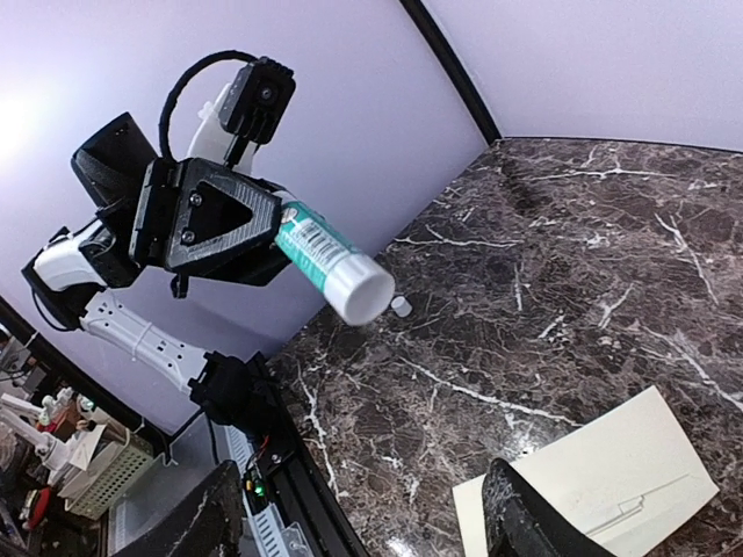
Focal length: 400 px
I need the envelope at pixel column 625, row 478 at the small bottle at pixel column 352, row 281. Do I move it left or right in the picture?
left

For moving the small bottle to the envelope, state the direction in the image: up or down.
down

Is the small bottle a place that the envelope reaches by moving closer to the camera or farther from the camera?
closer

